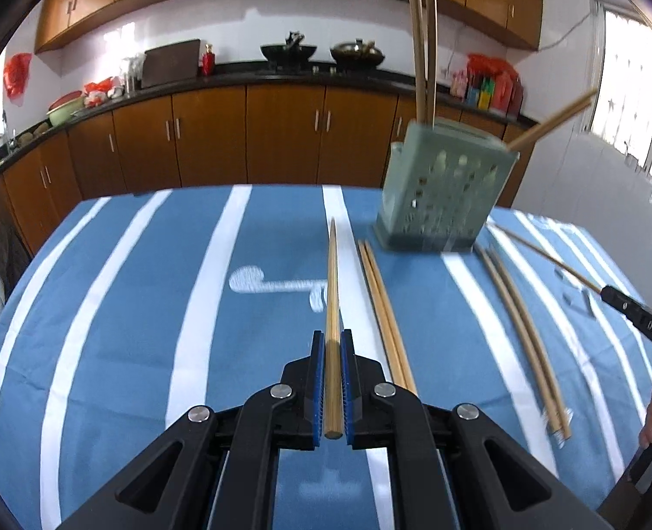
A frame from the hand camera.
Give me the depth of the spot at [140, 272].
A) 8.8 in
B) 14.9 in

A

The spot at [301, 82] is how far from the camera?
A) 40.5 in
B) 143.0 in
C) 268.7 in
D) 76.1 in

A

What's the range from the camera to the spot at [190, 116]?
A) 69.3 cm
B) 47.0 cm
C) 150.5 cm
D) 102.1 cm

D

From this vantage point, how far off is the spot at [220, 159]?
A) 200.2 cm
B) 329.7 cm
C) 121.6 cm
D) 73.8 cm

C

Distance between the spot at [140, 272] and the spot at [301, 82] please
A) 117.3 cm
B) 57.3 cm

A

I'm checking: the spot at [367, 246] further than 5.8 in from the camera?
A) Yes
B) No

A

